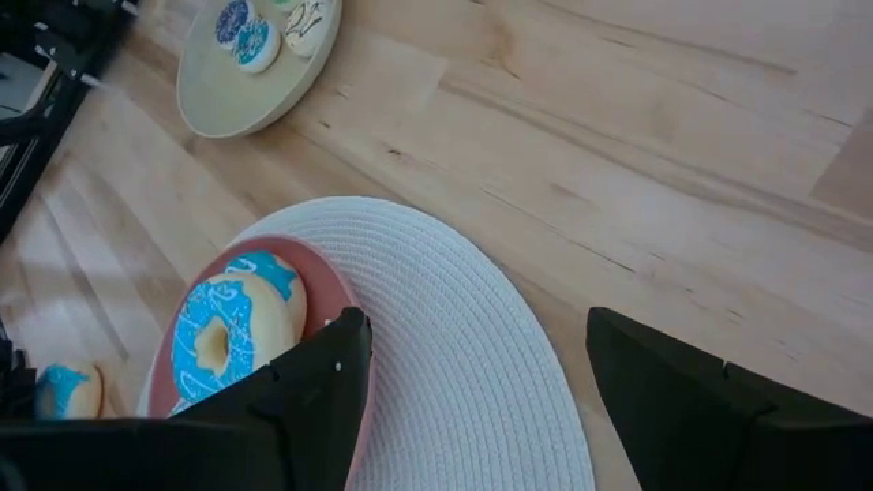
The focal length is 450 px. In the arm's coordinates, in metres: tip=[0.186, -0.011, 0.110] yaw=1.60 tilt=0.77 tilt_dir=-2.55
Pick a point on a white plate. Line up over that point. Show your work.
White plate: pixel (247, 93)
Going straight down, the gripper lands at: (578, 348)
Gap right in the picture ≈ -0.269 m
Gap up in the picture ≈ 0.231 m
Picture right, in the arm's axes = (cos(yaw), sin(yaw)) = (cos(1.60), sin(1.60)) = (-0.029, 1.000)
Picture up, in the arm's axes = (-sin(yaw), cos(yaw)) = (-1.000, -0.029)
Move = gap right × picture right + gap up × picture up = -0.269 × (-0.029, 1.000) + 0.231 × (-1.000, -0.029) = (-0.223, -0.276) m
Goal = tip + move = (0.186, -0.011) + (-0.223, -0.276) = (-0.037, -0.287) m
Distance to move = √((-0.223)² + (-0.276)²) = 0.355 m
Lined up already (within 0.02 m)? 0.355 ≥ 0.02, so no
